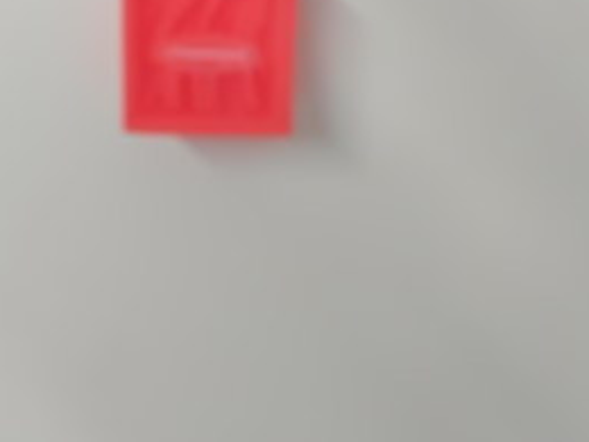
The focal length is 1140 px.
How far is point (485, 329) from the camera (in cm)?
43.6
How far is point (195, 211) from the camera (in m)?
0.423
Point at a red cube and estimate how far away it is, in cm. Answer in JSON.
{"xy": [209, 19], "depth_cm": 35.3}
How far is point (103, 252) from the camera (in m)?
0.427
